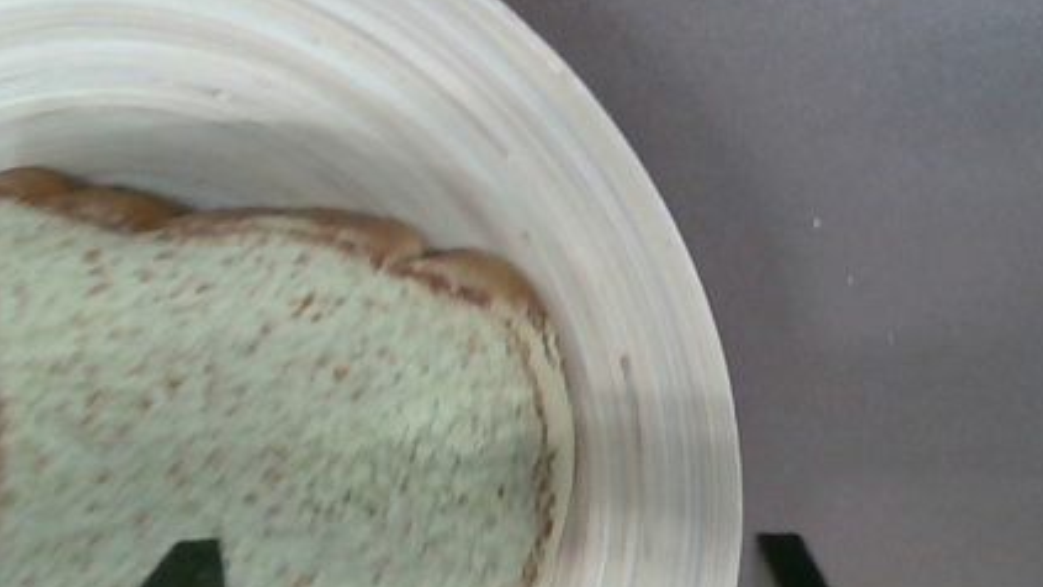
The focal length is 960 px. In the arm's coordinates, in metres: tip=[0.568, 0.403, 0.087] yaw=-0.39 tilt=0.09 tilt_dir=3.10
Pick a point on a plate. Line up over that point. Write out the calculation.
Plate: at (183, 23)
Spot straight below the gripper: (519, 452)
Error right in the image ~ -0.071 m
Error up in the image ~ 0.094 m
Image right, in the arm's axes = (cos(yaw), sin(yaw)) = (cos(-0.39), sin(-0.39)) = (0.925, -0.380)
Image up, in the arm's axes = (-sin(yaw), cos(yaw)) = (0.380, 0.925)
Move = error right * image right + error up * image up = -0.071 * (0.925, -0.380) + 0.094 * (0.380, 0.925) = (-0.030, 0.114) m
Goal = tip + move = (0.568, 0.403) + (-0.030, 0.114) = (0.538, 0.517) m
Length of the move = sqrt((-0.030)**2 + 0.114**2) = 0.118 m
Already lined up (within 0.02 m)? 0.118 >= 0.02, so no
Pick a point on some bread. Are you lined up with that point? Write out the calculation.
Bread: at (309, 390)
Spot straight below the gripper: (519, 452)
Error right in the image ~ -0.047 m
Error up in the image ~ 0.014 m
Image right, in the arm's axes = (cos(yaw), sin(yaw)) = (cos(-0.39), sin(-0.39)) = (0.925, -0.380)
Image up, in the arm's axes = (-sin(yaw), cos(yaw)) = (0.380, 0.925)
Move = error right * image right + error up * image up = -0.047 * (0.925, -0.380) + 0.014 * (0.380, 0.925) = (-0.038, 0.031) m
Goal = tip + move = (0.568, 0.403) + (-0.038, 0.031) = (0.530, 0.434) m
Length of the move = sqrt((-0.038)**2 + 0.031**2) = 0.049 m
Lined up (within 0.02 m)? 0.049 >= 0.02, so no
